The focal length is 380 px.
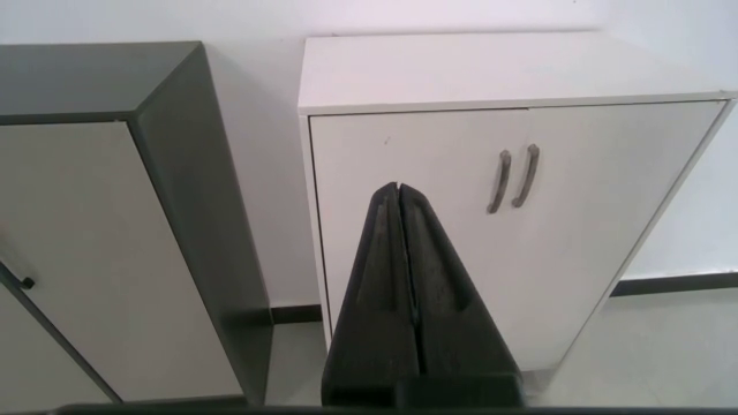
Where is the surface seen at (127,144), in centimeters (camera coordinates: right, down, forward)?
(-23.9, -6.9, 38.1)

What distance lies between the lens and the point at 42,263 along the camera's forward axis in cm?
48.4

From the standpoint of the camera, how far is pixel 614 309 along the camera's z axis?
3.473 ft

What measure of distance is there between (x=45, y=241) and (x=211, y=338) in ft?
0.882

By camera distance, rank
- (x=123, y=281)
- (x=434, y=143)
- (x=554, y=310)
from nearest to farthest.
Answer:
(x=434, y=143) < (x=123, y=281) < (x=554, y=310)

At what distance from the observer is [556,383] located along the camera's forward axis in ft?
3.010

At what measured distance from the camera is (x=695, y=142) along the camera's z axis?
1.475 feet

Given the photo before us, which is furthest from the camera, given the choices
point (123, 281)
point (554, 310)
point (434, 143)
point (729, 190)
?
point (729, 190)

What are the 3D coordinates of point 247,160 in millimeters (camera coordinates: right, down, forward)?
(-223, -99, 722)

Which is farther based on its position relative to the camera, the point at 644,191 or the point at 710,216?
the point at 710,216

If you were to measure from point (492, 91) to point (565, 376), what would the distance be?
32.77 inches

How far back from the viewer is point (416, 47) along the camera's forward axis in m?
0.537

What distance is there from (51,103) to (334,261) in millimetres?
351

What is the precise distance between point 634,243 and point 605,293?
11.5 cm

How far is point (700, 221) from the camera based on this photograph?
967mm

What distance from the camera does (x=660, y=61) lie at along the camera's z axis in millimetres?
501

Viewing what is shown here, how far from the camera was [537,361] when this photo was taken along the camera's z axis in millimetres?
787

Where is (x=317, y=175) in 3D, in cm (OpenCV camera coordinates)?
(-5.2, -4.1, 42.0)

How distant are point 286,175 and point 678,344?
1.101 metres

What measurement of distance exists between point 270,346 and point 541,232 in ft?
2.439

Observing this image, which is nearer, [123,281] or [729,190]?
[123,281]

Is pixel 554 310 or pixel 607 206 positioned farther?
pixel 554 310

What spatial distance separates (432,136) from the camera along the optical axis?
0.404 metres
